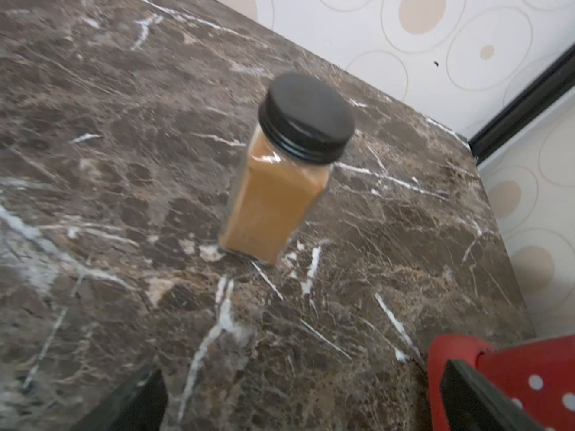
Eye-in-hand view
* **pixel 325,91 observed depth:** 5.2 inches
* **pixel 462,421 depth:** 3.3 inches
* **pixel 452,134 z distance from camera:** 16.8 inches
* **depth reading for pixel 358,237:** 9.6 inches
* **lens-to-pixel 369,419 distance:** 6.7 inches
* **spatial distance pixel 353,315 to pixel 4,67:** 11.2 inches
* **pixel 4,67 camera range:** 8.1 inches
